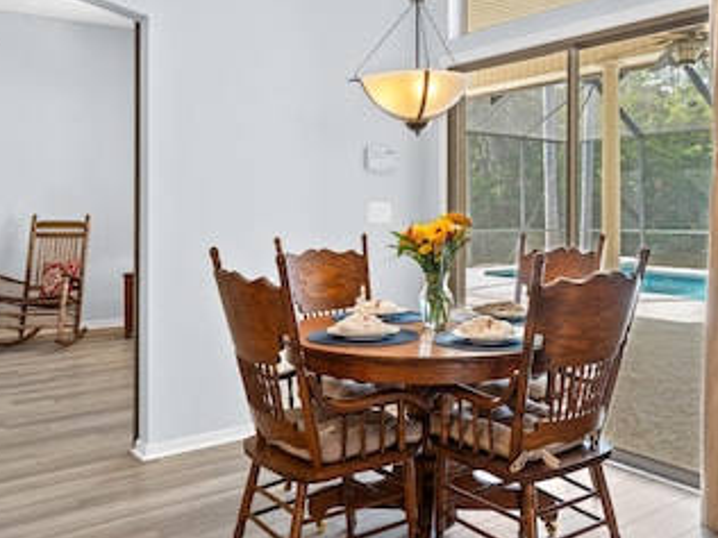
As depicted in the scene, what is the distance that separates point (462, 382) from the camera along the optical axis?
7.42 feet

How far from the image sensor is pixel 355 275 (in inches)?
138

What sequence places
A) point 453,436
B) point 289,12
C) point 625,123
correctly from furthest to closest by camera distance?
point 289,12
point 625,123
point 453,436

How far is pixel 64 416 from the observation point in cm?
460

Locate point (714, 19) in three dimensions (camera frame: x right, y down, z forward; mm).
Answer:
(1467, -1029, 2760)

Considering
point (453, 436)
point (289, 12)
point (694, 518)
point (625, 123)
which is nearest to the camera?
point (453, 436)

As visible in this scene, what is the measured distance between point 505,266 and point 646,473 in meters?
1.46

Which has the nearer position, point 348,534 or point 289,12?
point 348,534

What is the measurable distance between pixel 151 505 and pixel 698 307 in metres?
2.64

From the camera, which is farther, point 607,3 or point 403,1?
point 403,1

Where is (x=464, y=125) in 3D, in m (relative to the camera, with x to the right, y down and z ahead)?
(0.69, -0.93, 4.56)

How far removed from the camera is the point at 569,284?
2.06 metres

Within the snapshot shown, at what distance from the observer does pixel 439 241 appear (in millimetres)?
2525

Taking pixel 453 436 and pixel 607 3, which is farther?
pixel 607 3

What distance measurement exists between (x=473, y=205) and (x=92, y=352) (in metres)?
3.64

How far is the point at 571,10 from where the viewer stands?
3614mm

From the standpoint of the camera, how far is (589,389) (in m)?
2.27

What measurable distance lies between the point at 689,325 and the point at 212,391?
2554 mm

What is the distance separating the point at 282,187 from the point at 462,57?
1.39 metres

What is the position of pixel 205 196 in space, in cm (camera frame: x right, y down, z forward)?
(-81, -40, 400)

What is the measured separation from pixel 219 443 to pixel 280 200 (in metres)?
1.38

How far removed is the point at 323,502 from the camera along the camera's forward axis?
8.90 feet

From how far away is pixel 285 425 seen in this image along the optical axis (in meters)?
2.35
